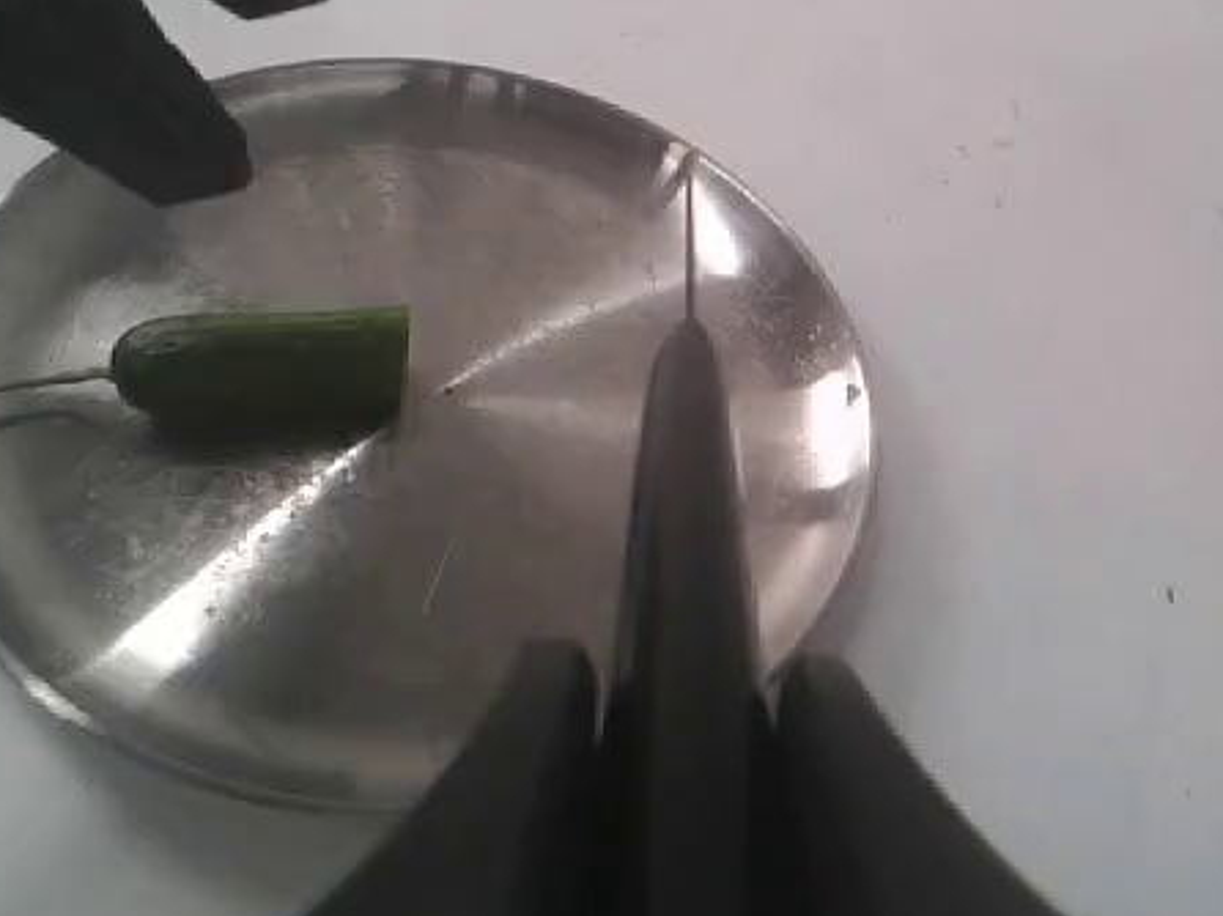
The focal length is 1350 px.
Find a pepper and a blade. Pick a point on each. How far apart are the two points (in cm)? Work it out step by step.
Pepper: at (272, 363), depth ≈ 38.6 cm
Blade: at (686, 256), depth ≈ 46.2 cm
Offset in the image plane ≈ 12.3 cm
Depth offset = 46.2 − 38.6 = 7.6 cm
Straight-line distance = √(offset in the image plane² + depth offset²) = √(12.3² + 7.6²) = 14.5 cm
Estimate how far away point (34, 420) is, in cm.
38.5
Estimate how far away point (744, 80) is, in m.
0.572
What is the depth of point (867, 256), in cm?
51.0
